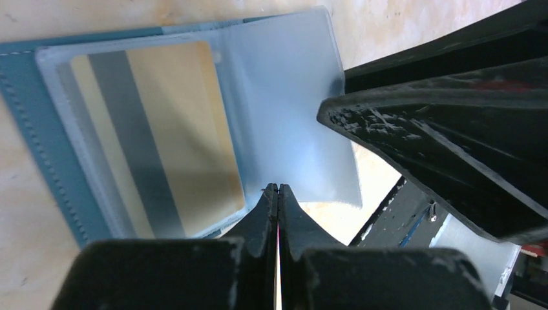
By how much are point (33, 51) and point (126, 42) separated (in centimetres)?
3.0

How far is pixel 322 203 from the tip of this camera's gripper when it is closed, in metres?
0.068

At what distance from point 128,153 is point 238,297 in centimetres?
10.4

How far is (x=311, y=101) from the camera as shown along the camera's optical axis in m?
0.164

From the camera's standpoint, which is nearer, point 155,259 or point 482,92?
point 155,259

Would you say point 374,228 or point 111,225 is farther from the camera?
point 374,228

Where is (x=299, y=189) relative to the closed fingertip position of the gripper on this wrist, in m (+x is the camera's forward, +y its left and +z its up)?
(0.034, -0.014, -0.003)

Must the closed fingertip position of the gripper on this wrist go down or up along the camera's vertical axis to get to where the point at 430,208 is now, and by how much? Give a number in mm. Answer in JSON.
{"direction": "down", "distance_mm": 42}

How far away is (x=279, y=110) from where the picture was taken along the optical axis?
0.157 m

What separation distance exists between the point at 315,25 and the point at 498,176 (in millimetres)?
126

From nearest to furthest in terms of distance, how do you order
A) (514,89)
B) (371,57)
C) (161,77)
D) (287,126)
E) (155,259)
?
(155,259) → (514,89) → (161,77) → (287,126) → (371,57)

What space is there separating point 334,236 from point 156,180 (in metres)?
0.150

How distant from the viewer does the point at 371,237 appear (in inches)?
10.09

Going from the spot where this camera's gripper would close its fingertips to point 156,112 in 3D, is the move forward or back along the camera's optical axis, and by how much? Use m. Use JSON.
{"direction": "back", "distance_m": 0.027}

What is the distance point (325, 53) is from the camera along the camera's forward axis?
16.7cm

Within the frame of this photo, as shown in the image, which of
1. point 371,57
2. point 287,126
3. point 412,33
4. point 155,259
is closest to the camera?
point 155,259

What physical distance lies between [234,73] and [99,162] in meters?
0.073

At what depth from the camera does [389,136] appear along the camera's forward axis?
0.102 meters

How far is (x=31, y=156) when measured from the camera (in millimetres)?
100

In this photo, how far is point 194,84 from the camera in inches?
5.07

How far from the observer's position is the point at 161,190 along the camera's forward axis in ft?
0.419

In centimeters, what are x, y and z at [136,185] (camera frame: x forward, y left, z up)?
(12.2, 6.2, -1.3)

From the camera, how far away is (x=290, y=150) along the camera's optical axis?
16.8cm

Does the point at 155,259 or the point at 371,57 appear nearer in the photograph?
the point at 155,259

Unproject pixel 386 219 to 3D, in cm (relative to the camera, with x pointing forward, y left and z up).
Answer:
(26.7, -10.3, -6.2)

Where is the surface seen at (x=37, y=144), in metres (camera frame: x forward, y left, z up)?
(0.101, 0.088, 0.004)

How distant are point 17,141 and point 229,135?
81mm
